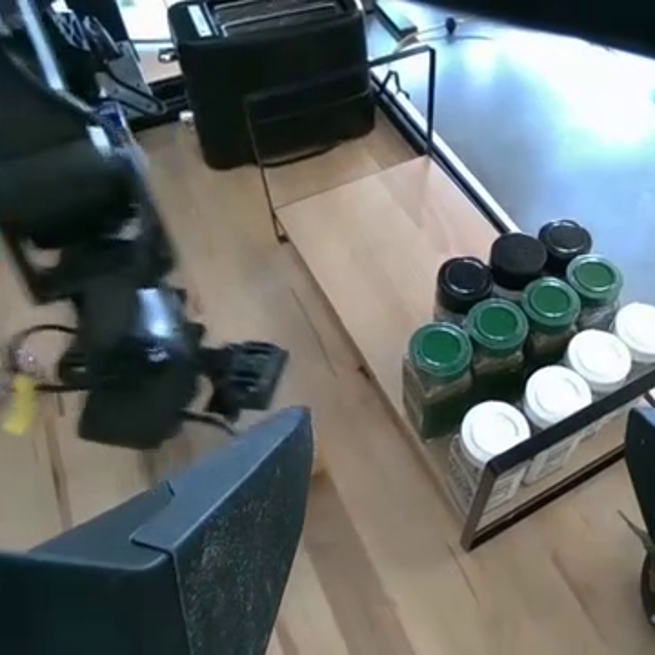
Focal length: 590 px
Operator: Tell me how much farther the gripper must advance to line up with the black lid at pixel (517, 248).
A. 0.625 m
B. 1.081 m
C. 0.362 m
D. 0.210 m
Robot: C
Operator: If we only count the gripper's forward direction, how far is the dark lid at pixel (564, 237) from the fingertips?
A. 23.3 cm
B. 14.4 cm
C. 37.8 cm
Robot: C
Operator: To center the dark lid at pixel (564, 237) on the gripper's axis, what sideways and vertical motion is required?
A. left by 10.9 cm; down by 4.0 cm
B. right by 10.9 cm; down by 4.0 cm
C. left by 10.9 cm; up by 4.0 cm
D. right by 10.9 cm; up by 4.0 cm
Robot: B
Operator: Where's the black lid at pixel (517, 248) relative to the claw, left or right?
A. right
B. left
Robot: A
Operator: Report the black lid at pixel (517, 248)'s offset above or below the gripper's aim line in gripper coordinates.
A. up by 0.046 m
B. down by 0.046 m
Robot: B
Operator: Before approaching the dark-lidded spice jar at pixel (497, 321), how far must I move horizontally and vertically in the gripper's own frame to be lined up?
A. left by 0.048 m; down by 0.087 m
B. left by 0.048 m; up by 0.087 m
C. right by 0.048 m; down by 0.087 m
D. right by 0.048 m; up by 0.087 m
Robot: C
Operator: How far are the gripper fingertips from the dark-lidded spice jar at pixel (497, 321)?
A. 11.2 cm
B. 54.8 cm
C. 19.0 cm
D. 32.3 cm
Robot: D
